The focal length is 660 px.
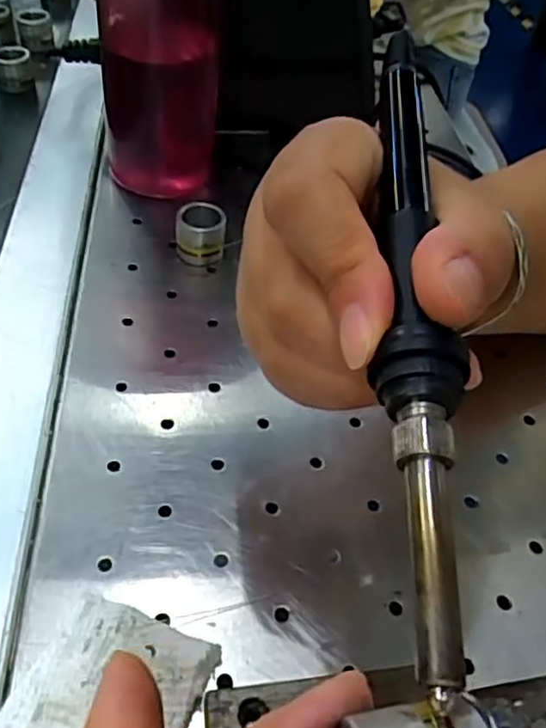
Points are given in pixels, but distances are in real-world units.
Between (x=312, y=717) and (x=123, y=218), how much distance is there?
0.287 m

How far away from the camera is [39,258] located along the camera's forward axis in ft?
1.091

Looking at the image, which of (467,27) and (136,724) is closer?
(136,724)

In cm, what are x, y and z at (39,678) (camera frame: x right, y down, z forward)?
(-6.8, 9.1, 20.0)

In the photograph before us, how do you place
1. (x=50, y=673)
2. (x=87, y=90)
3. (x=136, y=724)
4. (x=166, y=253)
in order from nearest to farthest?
(x=136, y=724) < (x=50, y=673) < (x=166, y=253) < (x=87, y=90)

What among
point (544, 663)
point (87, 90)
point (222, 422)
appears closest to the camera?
point (544, 663)

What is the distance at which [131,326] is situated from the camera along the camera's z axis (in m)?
0.305

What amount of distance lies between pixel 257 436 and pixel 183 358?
0.166ft

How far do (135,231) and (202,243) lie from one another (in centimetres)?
4.6

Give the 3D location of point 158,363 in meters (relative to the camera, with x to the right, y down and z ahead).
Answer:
(-0.050, -0.001, 0.292)

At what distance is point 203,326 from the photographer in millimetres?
311

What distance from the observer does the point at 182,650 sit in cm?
20.6

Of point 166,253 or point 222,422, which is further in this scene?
point 166,253

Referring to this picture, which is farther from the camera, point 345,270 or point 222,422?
point 222,422

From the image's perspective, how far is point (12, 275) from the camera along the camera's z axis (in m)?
0.321

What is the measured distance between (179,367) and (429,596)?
0.179m

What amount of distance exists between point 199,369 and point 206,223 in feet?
0.255

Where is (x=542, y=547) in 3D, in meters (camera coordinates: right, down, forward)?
(0.102, 0.069, 0.255)

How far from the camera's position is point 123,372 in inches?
11.27

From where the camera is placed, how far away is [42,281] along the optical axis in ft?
1.048

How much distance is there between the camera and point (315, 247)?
5.95 inches

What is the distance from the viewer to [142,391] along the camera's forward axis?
0.282 m

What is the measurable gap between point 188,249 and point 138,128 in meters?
0.118
